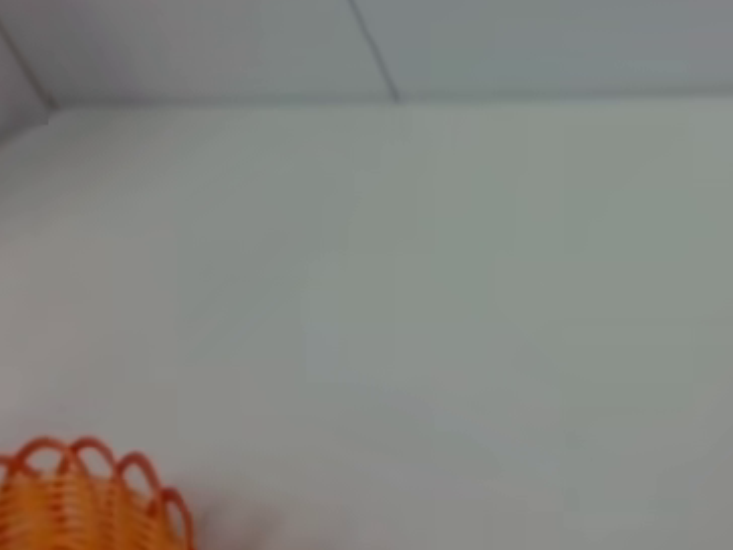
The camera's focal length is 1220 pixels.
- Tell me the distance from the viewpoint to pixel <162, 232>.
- 66.1 cm.
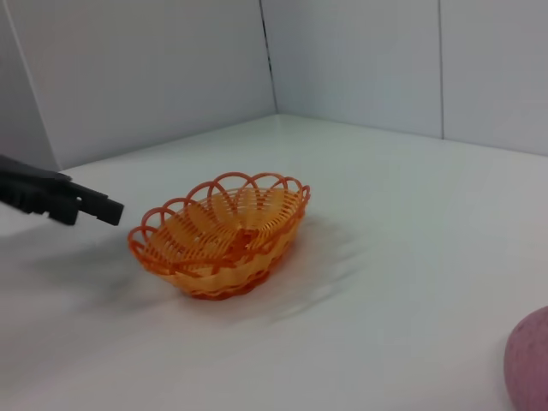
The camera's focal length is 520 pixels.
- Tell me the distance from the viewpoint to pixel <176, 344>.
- 32.6 cm.
